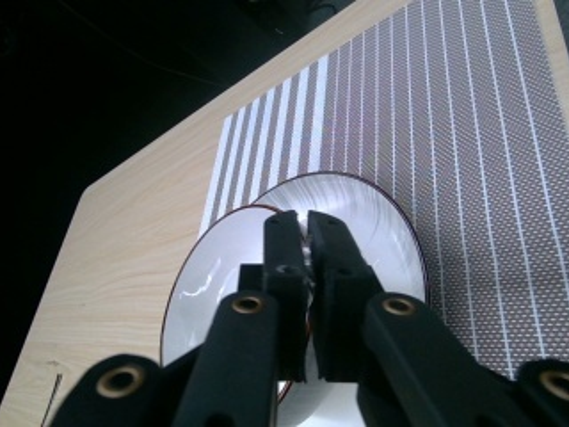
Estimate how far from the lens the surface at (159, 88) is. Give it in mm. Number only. 1556
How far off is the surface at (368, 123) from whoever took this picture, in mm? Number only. 286
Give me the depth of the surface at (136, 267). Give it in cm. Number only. 46.1
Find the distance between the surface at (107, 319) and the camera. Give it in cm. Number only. 45.8
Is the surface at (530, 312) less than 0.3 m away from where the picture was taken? Yes
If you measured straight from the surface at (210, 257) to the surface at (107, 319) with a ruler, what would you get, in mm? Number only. 299
